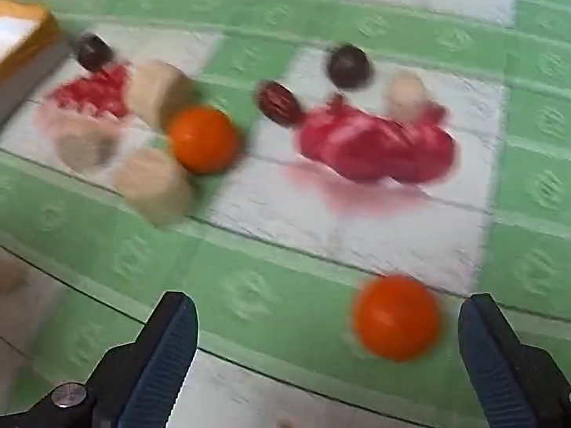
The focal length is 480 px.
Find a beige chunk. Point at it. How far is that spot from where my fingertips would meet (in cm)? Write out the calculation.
Where the fingertips would meet: pixel (325, 307), depth: about 12.9 cm
Beige chunk: pixel (154, 183), depth: about 21.9 cm
Ahead = object depth - fingertip depth = 21.9 - 12.9 = 9.0 cm
Right of the fingertips: about -8.0 cm
Down from the fingertips: about -3.2 cm
Total distance = sqrt(ahead^2 + right^2 + down^2) = sqrt(9.0^2 + (-8.0)^2 + (-3.2)^2) = 12.5 cm
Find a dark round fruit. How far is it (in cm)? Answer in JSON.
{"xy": [350, 70], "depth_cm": 27.3}
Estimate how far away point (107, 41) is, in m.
0.35
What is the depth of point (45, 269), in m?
0.23
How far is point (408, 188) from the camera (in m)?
0.24
